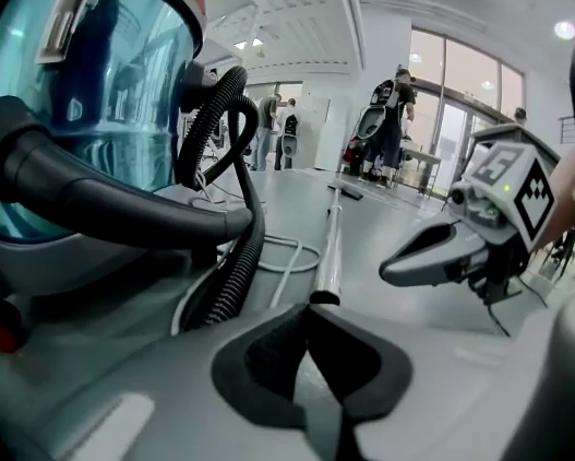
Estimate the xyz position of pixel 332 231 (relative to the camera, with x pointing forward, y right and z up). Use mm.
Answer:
(368, 102, -2)

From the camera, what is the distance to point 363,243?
14.31 inches

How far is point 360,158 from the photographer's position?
2.907 m

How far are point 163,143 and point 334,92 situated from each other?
167.11 inches

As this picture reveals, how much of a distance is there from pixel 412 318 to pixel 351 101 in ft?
13.578

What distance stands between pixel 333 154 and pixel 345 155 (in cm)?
25.9

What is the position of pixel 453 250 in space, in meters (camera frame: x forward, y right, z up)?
(0.101, 0.141, -0.019)

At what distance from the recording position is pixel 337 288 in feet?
0.645

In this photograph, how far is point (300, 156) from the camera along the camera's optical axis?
10.120ft

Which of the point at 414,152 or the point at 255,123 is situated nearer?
the point at 255,123

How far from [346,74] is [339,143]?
6.033 feet

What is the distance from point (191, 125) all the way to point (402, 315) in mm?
415

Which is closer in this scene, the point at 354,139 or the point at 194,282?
the point at 194,282

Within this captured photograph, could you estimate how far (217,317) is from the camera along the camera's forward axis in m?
0.134

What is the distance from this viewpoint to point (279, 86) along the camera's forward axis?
3.626m

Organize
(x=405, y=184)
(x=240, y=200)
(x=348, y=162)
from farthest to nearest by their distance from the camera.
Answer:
(x=348, y=162), (x=405, y=184), (x=240, y=200)

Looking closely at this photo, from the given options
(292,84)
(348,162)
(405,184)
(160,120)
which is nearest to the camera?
(160,120)

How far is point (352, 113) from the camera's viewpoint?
2881mm

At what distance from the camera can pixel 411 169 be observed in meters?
2.500

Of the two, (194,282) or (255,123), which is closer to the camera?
(194,282)

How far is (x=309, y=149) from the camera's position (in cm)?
309.8

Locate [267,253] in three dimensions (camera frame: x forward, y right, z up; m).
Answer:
(0.275, -0.033, -0.039)

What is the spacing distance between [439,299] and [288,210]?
42.0cm
